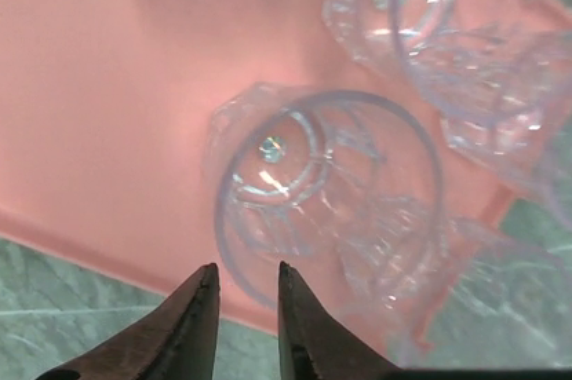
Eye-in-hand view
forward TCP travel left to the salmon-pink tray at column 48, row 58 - 11.5 cm.
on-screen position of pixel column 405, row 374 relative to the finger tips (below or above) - Below.
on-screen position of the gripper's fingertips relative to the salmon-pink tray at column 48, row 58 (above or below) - Below.
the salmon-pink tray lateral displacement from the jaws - Left by 8.8 cm.
